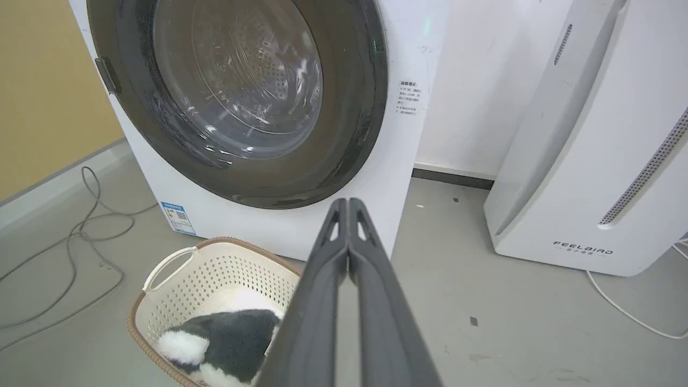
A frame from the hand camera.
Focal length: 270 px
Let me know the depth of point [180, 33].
0.431 metres.

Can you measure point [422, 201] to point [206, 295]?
0.720 metres.

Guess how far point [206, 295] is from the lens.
0.596 metres.

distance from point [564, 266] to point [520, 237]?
0.188 metres.

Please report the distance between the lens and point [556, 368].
0.523 metres.

